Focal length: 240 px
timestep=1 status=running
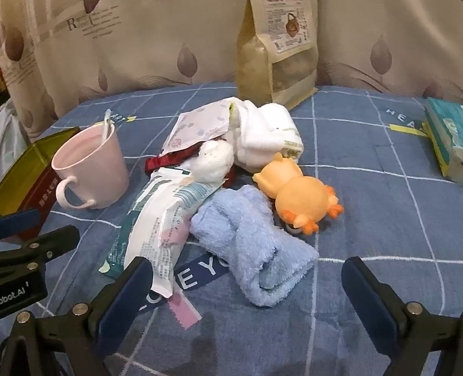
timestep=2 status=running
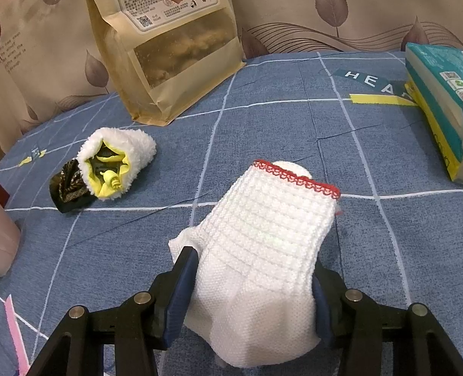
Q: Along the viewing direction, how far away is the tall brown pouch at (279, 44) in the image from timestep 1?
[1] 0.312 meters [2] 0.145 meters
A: 1
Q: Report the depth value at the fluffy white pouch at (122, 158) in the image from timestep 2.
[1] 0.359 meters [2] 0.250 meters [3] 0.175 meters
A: 3
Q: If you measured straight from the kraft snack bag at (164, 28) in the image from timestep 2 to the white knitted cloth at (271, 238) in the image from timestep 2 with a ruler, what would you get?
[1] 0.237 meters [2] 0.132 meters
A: 1
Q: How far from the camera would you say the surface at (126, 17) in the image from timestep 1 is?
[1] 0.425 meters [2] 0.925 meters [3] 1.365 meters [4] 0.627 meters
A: 1
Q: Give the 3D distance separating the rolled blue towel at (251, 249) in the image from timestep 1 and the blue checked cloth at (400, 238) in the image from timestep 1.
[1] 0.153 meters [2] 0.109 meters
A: 1
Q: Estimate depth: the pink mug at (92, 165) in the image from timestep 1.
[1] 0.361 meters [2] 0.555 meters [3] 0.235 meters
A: 3
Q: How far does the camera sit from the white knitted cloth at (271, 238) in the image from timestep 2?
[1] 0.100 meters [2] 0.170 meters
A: 1
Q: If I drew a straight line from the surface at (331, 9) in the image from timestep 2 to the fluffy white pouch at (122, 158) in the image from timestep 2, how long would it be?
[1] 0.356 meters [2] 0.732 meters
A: 1
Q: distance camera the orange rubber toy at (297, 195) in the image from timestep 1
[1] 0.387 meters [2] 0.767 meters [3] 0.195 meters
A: 3
